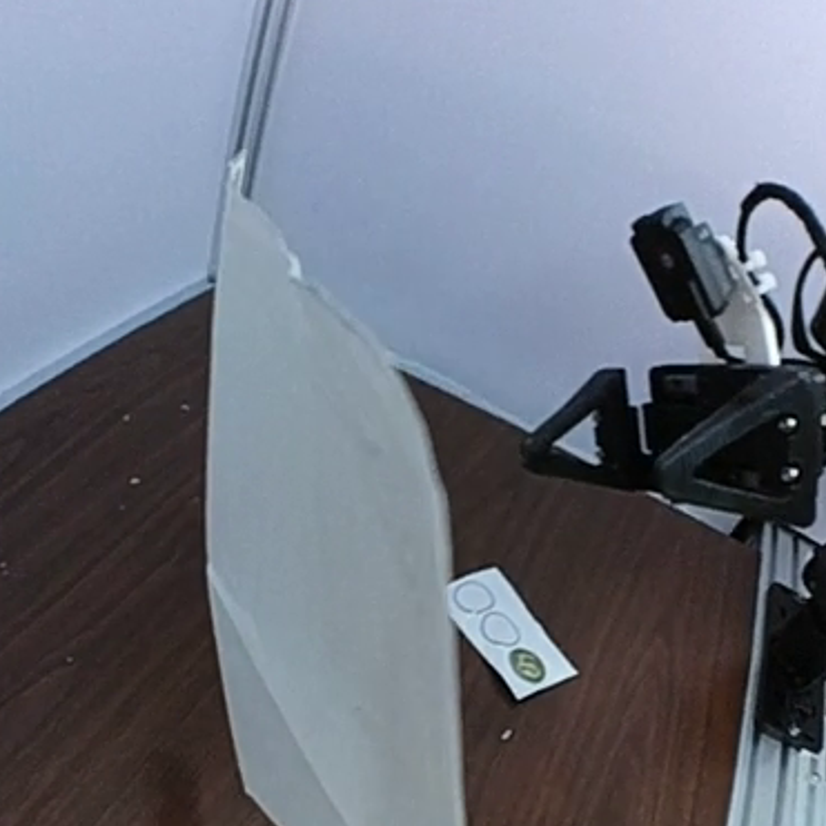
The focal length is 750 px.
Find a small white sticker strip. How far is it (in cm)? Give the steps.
Location: (490, 617)
Endpoints: (462, 577), (546, 687)
Span in the image = √((546 - 462)² + (687 - 577)²) = 138 px
Real span ≈ 11.3 cm
Distance from the camera = focal length × real span / span in the image = 750 × 11.3 / 138 = 61.4 cm
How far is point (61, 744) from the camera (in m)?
0.407
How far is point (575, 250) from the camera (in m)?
0.730
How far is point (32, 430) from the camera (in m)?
0.589
